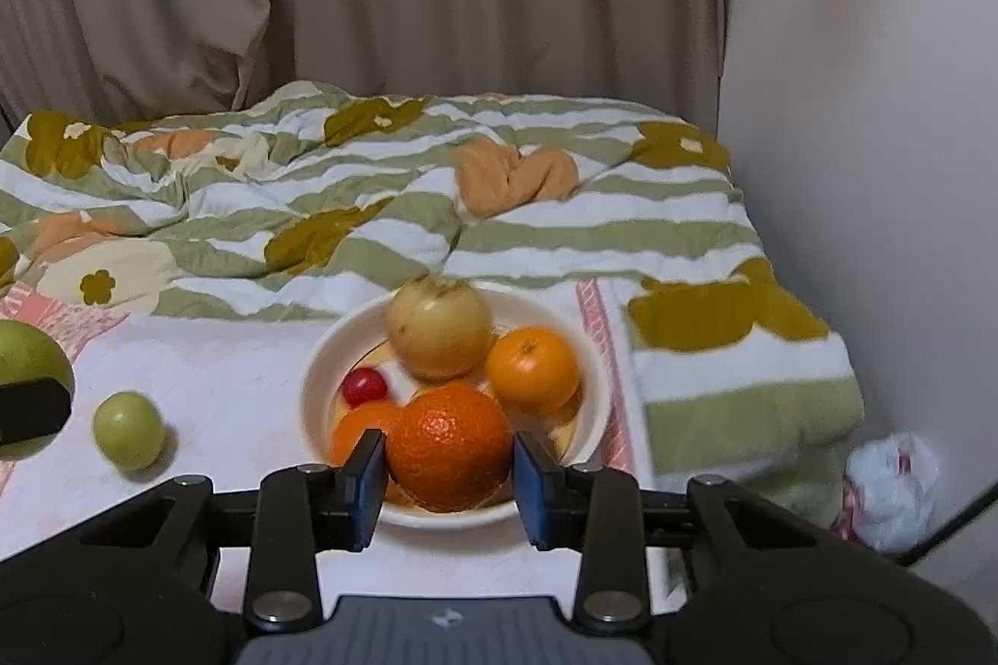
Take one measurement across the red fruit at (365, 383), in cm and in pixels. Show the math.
Physical size ≈ 3.1 cm
Opposite edges: (340, 391), (384, 378)
Size in pixels = √((384 − 340)² + (391 − 378)²) = 46 px
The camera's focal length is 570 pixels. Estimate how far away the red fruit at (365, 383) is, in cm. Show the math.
Depth = focal length × physical size / size in pixels = 570 × 3.1 / 46 = 38.4 cm
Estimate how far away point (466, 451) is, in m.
0.12
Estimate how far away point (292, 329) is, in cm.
46.1
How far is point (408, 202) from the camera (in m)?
0.85
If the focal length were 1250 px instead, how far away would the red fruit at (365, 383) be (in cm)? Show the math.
Depth = focal length × physical size / size in pixels = 1250 × 3.1 / 46 = 84.2 cm
